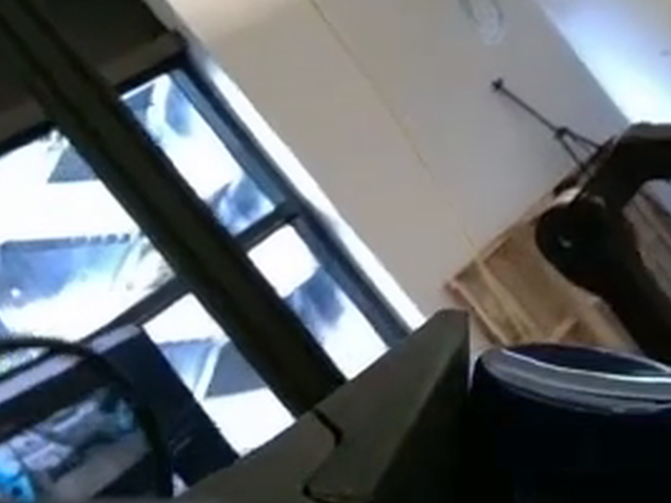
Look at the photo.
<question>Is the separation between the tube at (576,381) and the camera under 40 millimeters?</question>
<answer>No</answer>
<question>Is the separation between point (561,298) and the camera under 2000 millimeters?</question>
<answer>No</answer>
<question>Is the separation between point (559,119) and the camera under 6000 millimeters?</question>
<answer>Yes</answer>
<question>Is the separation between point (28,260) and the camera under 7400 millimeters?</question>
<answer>Yes</answer>
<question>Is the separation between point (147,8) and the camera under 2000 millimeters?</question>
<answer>No</answer>
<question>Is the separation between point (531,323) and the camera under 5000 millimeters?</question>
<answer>Yes</answer>
